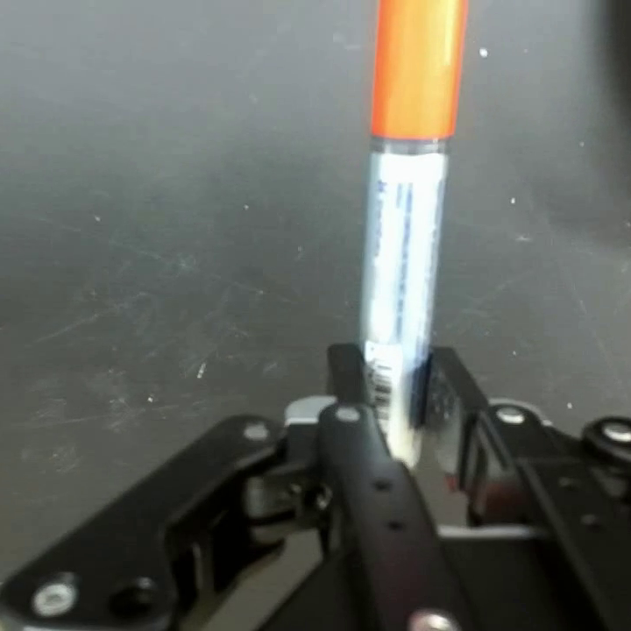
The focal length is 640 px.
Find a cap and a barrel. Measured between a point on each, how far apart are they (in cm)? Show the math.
Cap: pixel (419, 71), depth ≈ 13.5 cm
Barrel: pixel (404, 254), depth ≈ 14.9 cm
Difference across the image ≈ 3.7 cm
Depth difference = 14.9 - 13.5 = 1.4 cm
Distance = √(difference across the image² + depth difference²) = √(3.7² + 1.4²) = 4.0 cm
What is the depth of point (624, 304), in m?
0.28
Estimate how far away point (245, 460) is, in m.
0.11
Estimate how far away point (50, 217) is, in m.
0.28
